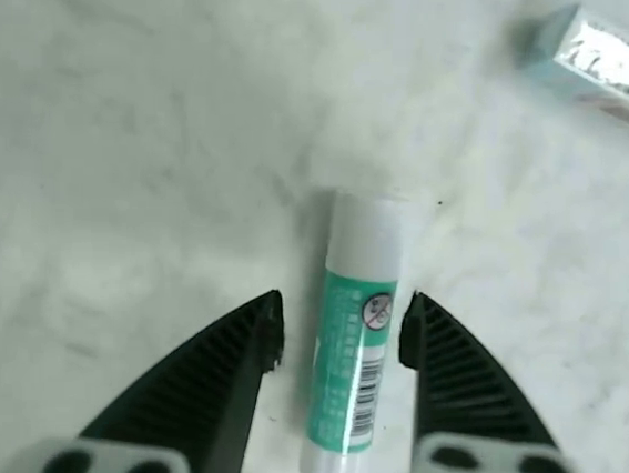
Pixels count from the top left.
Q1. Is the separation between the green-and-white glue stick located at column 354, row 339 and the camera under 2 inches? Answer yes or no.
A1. No.

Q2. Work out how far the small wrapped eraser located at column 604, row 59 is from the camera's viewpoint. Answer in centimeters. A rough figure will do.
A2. Around 14 centimeters.

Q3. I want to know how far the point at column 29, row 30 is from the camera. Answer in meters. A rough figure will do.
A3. Around 0.13 meters.

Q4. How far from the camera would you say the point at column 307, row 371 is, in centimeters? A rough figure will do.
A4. Around 16 centimeters.

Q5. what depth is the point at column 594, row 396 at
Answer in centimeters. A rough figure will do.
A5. Around 17 centimeters.

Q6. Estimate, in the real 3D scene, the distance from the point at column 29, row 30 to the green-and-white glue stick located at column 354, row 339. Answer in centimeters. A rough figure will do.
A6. Around 12 centimeters.

